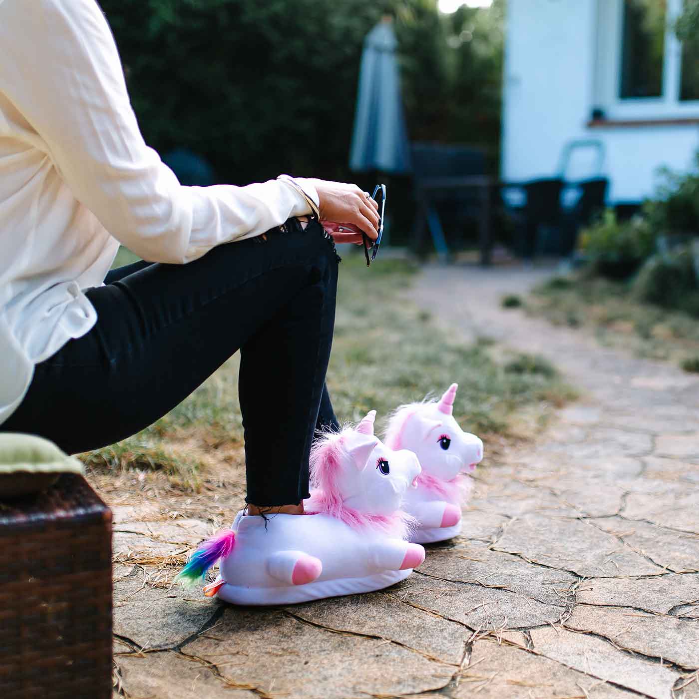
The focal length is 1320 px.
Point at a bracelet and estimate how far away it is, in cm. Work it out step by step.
Position in the image: (304, 195)
Opposite edges: (284, 174), (319, 219)
Size in the image = sqrt((319 - 284)^2 + (219 - 174)^2) = 57 px
True size ≈ 7.1 cm
Distance = focal length * true size / size in the image = 1320 * 7.1 / 57 = 164.4 cm
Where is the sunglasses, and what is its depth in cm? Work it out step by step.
Position in the image: (382, 208)
Opposite edges: (368, 266), (382, 184)
Size in the image = sqrt((382 - 368)^2 + (266 - 184)^2) = 83 px
True size ≈ 11.5 cm
Distance = focal length * true size / size in the image = 1320 * 11.5 / 83 = 182.9 cm
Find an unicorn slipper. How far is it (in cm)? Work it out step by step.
Position in the image: (326, 530)
Opposite edges: (209, 595), (419, 472)
Size in the image = sqrt((419 - 209)^2 + (595 - 472)^2) = 243 px
True size ≈ 31.9 cm
Distance = focal length * true size / size in the image = 1320 * 31.9 / 243 = 173.3 cm
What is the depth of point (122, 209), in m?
1.47
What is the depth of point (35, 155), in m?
1.47
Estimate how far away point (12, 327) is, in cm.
145.7
